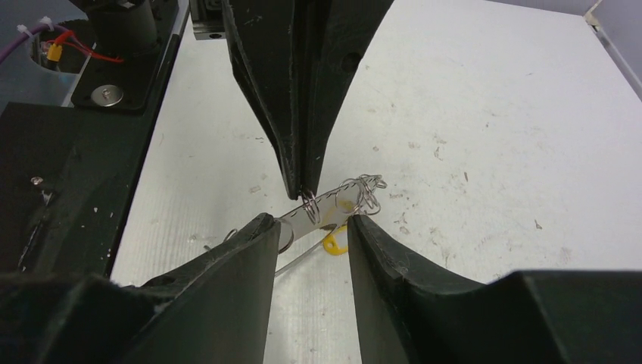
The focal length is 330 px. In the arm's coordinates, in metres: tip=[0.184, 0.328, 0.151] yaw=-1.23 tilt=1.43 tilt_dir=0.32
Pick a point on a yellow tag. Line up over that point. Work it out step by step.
Yellow tag: at (331, 246)
Going straight down, the gripper lands at: (283, 297)
Offset right in the image ≈ 0.041 m
Offset up in the image ≈ 0.048 m
Image right, in the arm's axes = (cos(yaw), sin(yaw)) = (cos(-1.23), sin(-1.23)) = (0.334, -0.942)
Image up, in the arm's axes = (-sin(yaw), cos(yaw)) = (0.942, 0.334)
Move = offset right × image right + offset up × image up = 0.041 × (0.334, -0.942) + 0.048 × (0.942, 0.334) = (0.059, -0.023) m
Target = tip + move = (0.184, 0.328) + (0.059, -0.023) = (0.243, 0.305) m
Distance to move = √(0.059² + (-0.023)²) = 0.063 m
Already lined up (within 0.02 m)? 0.063 ≥ 0.02, so no
